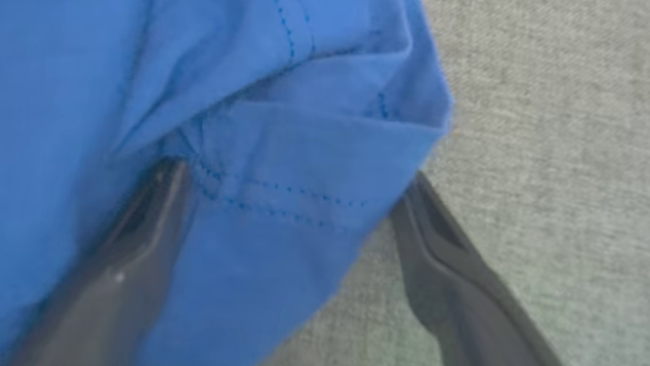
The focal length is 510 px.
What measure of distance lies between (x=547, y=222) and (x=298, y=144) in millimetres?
55

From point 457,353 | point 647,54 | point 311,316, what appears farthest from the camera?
point 647,54

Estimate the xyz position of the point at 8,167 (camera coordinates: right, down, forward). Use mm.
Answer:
(-53, -2, 80)

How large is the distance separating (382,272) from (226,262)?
31 millimetres

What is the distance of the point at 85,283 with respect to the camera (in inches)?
2.93

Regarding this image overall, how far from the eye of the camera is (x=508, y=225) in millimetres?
110

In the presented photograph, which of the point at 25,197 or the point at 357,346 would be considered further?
the point at 357,346

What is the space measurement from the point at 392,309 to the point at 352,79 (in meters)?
0.05

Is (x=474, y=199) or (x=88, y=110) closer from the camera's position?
(x=88, y=110)

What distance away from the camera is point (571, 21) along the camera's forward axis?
120 millimetres

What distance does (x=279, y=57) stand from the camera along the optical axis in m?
0.09

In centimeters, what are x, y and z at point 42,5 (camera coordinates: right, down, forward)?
(-5.1, -3.2, 8.4)

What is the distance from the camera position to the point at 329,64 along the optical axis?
9.9cm

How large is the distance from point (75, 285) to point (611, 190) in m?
0.11

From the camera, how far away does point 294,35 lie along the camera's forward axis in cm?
9.4

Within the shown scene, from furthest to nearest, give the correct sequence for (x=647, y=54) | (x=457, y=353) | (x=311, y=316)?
(x=647, y=54) → (x=311, y=316) → (x=457, y=353)

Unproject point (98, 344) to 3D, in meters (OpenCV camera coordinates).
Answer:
(-0.031, 0.023, 0.070)

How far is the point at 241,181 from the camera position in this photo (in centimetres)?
9.8

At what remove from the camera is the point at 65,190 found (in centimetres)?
8.5

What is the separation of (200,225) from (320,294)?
0.087 ft

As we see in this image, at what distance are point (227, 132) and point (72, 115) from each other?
2.9cm

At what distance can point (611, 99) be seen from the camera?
0.387 feet
